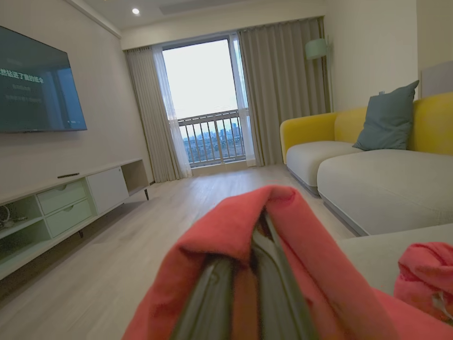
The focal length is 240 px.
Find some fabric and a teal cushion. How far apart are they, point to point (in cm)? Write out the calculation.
Fabric: at (288, 91), depth ≈ 354.4 cm
Teal cushion: at (388, 123), depth ≈ 155.4 cm
Gap in the image plane ≈ 92.3 cm
Depth gap = 354.4 - 155.4 = 199.0 cm
Distance = √(gap in the image plane² + depth gap²) = √(92.3² + 199.0²) = 219.4 cm
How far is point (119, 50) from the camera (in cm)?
323.0
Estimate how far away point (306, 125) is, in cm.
281.6
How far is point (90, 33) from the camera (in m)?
2.63
